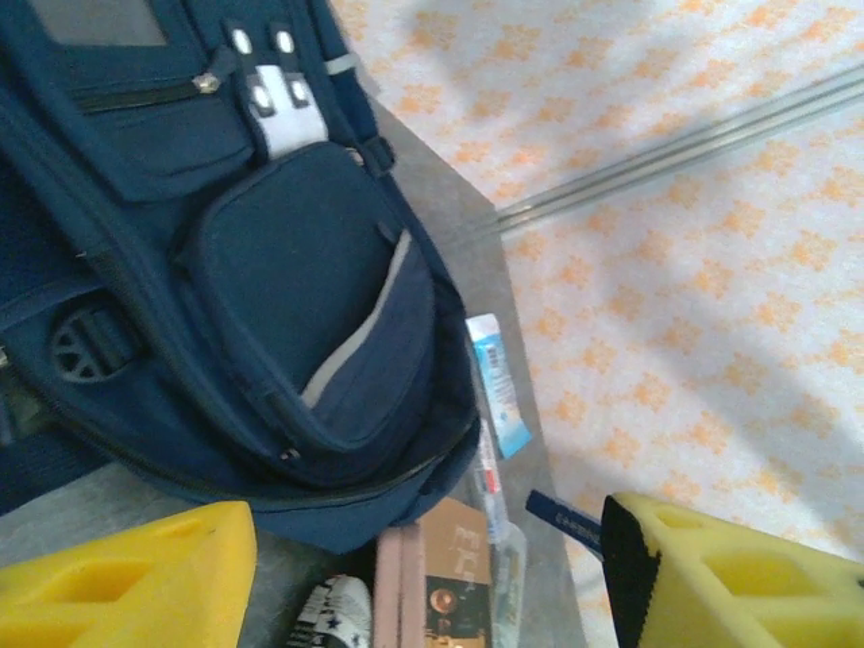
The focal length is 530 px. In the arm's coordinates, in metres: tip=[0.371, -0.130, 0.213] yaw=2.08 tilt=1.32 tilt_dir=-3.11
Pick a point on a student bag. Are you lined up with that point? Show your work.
Student bag: pixel (270, 270)
Going straight down, the gripper lands at: (52, 576)
Error right in the picture ≈ 0.057 m
Error up in the picture ≈ 0.153 m
Picture right, in the arm's axes = (cos(yaw), sin(yaw)) = (cos(2.08), sin(2.08)) = (-0.487, 0.873)
Picture up, in the arm's axes = (-sin(yaw), cos(yaw)) = (-0.873, -0.487)
Move = error right × picture right + error up × picture up = 0.057 × (-0.487, 0.873) + 0.153 × (-0.873, -0.487) = (-0.161, -0.025) m
Target = tip + move = (0.371, -0.130) + (-0.161, -0.025) = (0.210, -0.155) m
Length of the move = √((-0.161)² + (-0.025)²) = 0.163 m
Lined up (within 0.02 m)? 0.163 ≥ 0.02, so no
